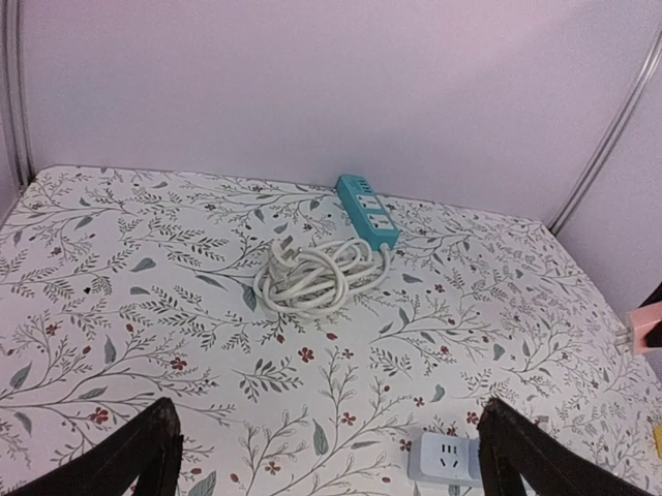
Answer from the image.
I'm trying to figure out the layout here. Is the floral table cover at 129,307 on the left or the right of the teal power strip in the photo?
Left
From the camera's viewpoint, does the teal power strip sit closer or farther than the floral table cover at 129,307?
Farther
